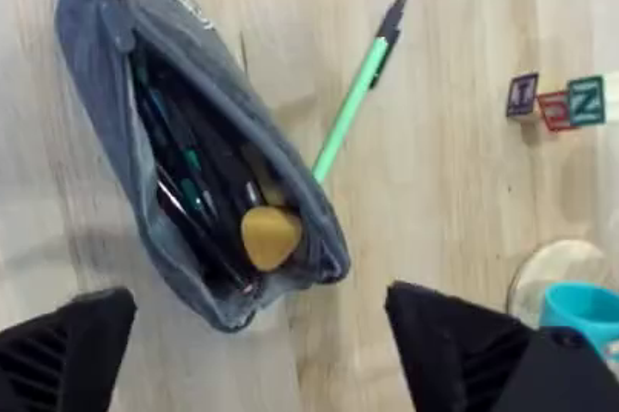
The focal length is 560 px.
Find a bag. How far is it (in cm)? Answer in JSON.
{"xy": [112, 40], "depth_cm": 27.1}
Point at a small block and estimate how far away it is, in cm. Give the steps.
Position in the image: (585, 88)
Opposite edges: (584, 78), (588, 125)
Apparent size = sqrt((588 - 584)**2 + (125 - 78)**2) = 47 px
Actual size ~ 3.0 cm
Depth = focal length * actual size / apparent size = 560 * 3.0 / 47 = 35.7 cm
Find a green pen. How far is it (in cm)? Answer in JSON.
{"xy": [389, 33], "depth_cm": 38.7}
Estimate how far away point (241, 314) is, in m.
0.35
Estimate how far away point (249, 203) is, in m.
0.36
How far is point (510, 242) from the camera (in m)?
0.44
